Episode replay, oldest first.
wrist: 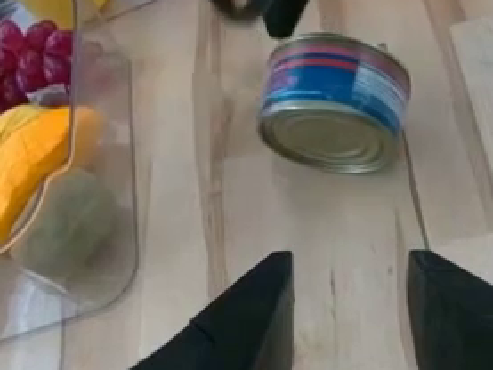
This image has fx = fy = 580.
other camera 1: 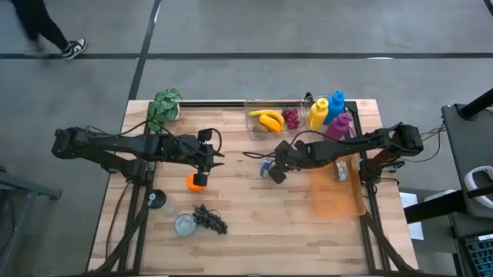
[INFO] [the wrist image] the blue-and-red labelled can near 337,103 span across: 0.076 m
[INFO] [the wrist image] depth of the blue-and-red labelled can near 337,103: 0.290 m
